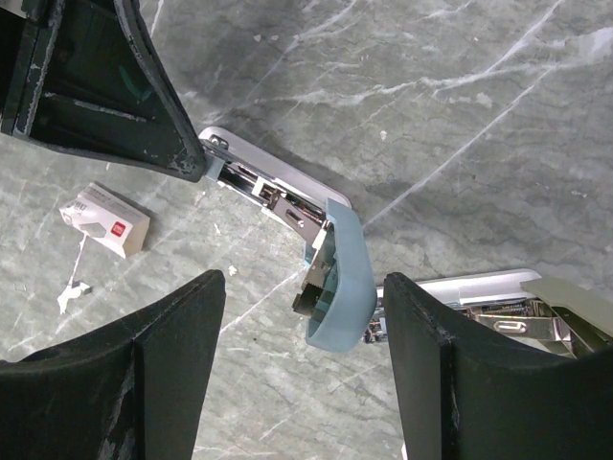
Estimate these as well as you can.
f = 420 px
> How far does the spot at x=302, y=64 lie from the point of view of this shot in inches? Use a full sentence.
The range from the camera to the spot at x=302, y=64 is 9.3 in.
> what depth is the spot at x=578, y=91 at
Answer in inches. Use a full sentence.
The picture puts the spot at x=578, y=91 at a depth of 7.7 in.
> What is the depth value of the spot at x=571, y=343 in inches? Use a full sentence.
The depth of the spot at x=571, y=343 is 6.8 in.
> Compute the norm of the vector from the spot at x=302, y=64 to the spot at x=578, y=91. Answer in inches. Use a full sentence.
The vector from the spot at x=302, y=64 to the spot at x=578, y=91 has a length of 5.6 in.
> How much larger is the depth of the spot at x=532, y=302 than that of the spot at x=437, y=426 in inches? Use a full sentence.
The spot at x=532, y=302 sits deeper in the scene than the spot at x=437, y=426, by 4.4 in.
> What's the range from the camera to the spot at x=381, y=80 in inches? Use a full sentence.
In camera coordinates, the spot at x=381, y=80 has a depth of 8.9 in.
